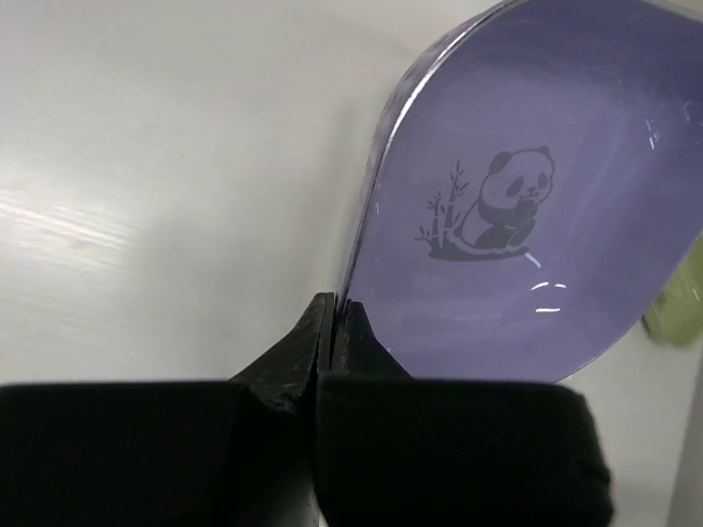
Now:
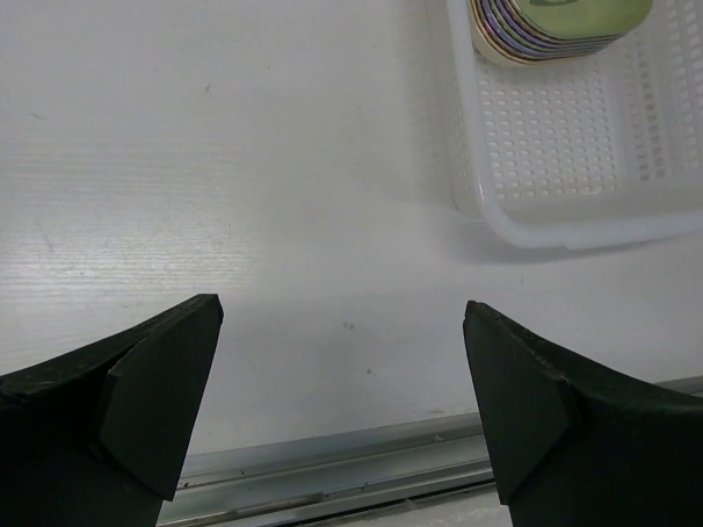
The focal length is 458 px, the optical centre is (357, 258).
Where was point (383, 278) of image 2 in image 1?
hidden
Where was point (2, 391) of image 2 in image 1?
on the gripper
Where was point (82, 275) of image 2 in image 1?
out of view
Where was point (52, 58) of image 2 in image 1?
out of view
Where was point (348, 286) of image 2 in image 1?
hidden
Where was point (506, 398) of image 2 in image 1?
on the gripper
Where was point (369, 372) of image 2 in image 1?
out of view
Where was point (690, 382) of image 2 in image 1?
out of view
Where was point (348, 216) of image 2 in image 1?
hidden
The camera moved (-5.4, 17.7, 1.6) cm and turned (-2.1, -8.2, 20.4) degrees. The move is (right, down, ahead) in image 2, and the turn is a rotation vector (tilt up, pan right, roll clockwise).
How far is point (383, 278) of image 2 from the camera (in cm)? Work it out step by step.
Match in image 1: hidden, so can't triangulate
Depth by eye ≈ 37.1 cm
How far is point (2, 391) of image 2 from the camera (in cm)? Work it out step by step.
Match in image 1: it moves with the camera, so can't triangulate
Depth by eye ≈ 7.0 cm
